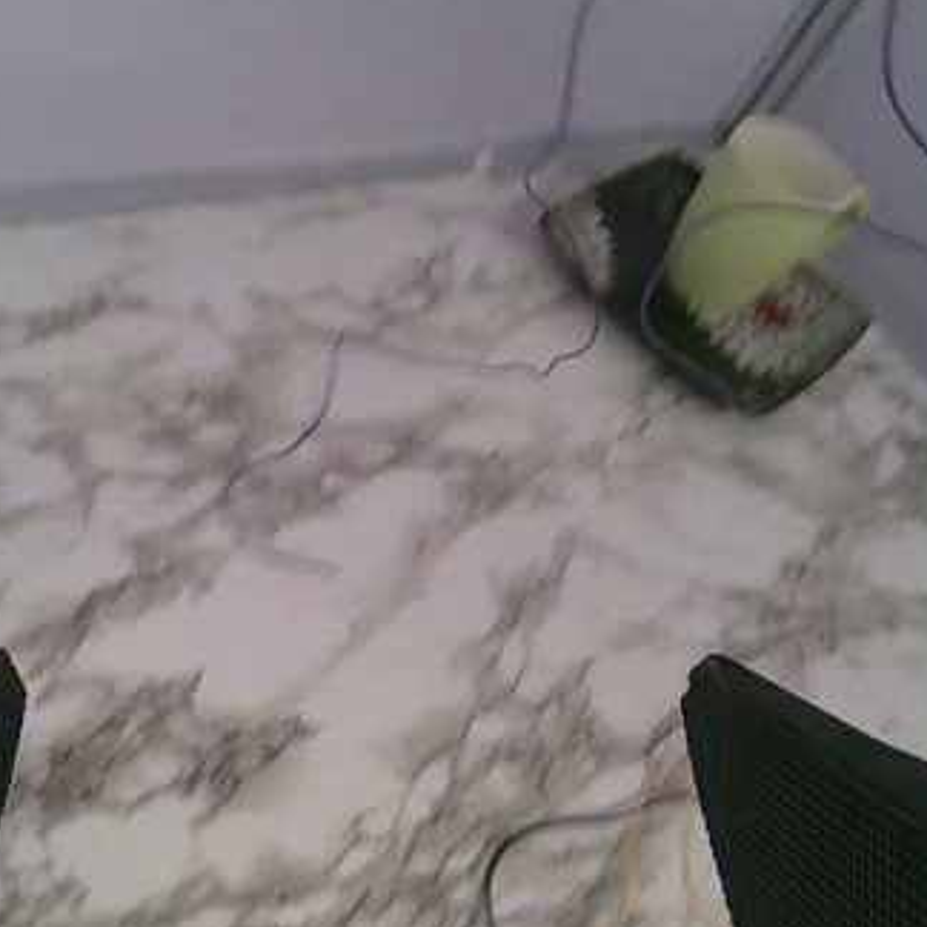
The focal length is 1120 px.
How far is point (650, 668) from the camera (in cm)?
57.4
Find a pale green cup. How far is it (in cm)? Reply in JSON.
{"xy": [731, 247], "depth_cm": 70.2}
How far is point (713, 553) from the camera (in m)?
0.635
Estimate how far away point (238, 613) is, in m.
0.513
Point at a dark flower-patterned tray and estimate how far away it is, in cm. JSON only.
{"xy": [751, 359], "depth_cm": 73.4}
